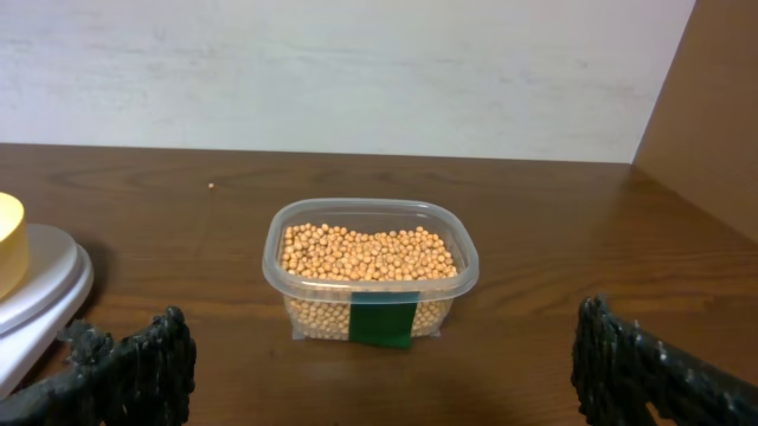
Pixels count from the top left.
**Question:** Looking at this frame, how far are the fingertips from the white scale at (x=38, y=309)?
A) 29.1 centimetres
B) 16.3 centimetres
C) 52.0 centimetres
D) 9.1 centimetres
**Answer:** A)

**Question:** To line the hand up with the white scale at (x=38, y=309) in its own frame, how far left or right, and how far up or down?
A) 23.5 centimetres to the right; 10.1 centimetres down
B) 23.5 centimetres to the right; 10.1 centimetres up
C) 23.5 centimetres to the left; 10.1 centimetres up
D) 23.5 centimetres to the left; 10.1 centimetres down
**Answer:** D)

